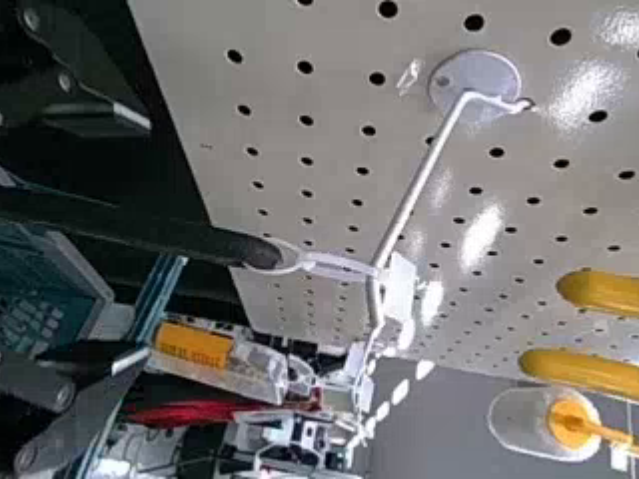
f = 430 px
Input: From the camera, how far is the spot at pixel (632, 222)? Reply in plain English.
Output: I'd say 8.3 inches.
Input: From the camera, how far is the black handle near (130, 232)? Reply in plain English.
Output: I'd say 4.9 inches.
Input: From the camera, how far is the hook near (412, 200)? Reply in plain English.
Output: I'd say 5.4 inches.
